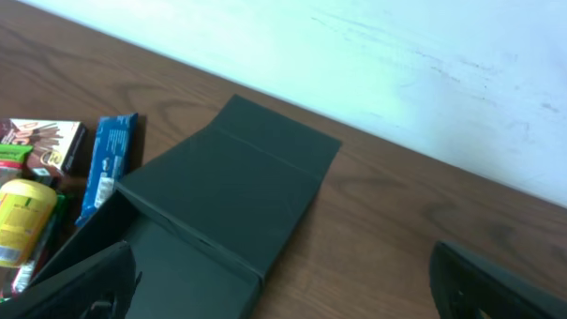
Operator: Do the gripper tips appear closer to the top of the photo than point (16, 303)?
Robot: yes
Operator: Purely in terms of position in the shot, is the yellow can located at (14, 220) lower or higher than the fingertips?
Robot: higher
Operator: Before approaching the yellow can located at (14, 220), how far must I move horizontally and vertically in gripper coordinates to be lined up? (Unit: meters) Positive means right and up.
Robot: -0.295, -0.135
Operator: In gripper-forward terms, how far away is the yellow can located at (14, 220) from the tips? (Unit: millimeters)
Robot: 202
